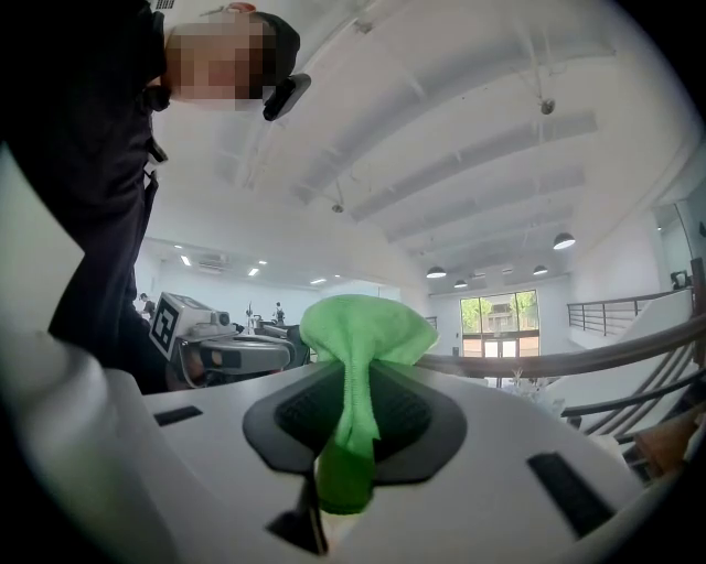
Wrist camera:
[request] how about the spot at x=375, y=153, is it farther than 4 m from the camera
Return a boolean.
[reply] false
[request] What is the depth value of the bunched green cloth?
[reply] 0.11 m
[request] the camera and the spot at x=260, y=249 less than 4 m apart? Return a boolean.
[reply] true
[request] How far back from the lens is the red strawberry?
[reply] I can't find the red strawberry in this picture.
